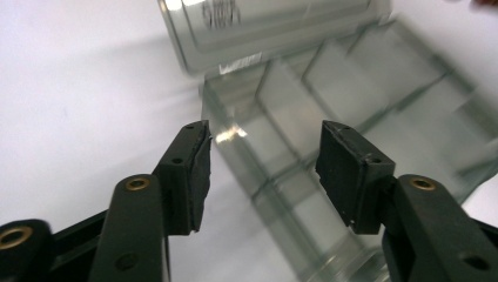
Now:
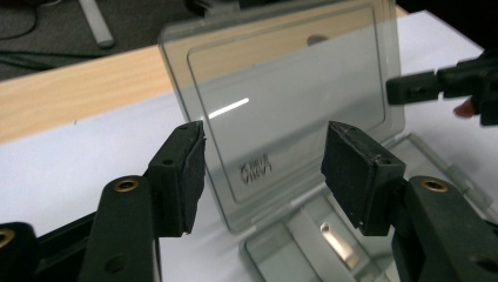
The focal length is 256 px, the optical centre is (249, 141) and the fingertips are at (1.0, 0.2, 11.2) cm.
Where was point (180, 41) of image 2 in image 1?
out of view
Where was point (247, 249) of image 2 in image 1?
[208, 86]
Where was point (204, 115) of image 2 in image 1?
out of view
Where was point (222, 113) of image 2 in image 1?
out of view
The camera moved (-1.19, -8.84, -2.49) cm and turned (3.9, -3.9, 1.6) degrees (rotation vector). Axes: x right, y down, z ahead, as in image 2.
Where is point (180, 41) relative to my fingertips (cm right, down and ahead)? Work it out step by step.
Match in image 1: out of view, so can't triangulate
Depth ≈ 14.3 cm
Right of the camera = (x - centre x) × depth / focal length = (180 - 249) × 14.3 / 256 = -3.9 cm
Down from the camera = (y - centre y) × depth / focal length = (41 - 141) × 14.3 / 256 = -5.6 cm
From the fingertips = (right, down, depth) - fingertips = (-3.9, -5.6, 14.3) - (1.0, 0.2, 11.2) = (-4.9, -5.8, 3.1) cm
Between the fingers? no
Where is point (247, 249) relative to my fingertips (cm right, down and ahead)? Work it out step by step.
Match in image 1: (208, 86)
Lens distortion: small
Corrected for the turn = (208, 86) rotated by (-3.9, 3.9, -1.6) degrees = (225, 105)
Parallax in y = 105 - 249 = -144 px
Pixels from centre = 105 - 141 = -36 px
Depth = (focal length × move down - pixels from centre × move ahead) / parallax = (256 × (-8.84) - (-36) × (-2.49)) / (-144) = (-2263.04 - 89.64) / (-144) = -2352.68 / (-144) = 16.3 cm
Right of the camera = (x - centre x) × depth / focal length = (247 - 249) × 16.3 / 256 = -0.1 cm
Down from the camera = (y - centre y) × depth / focal length = (249 - 141) × 16.3 / 256 = 6.9 cm
From the fingertips = (right, down, depth) - fingertips = (-0.1, 6.9, 16.3) - (1.0, 0.2, 11.2) = (-1.1, 6.7, 5.1) cm
Between the fingers? no
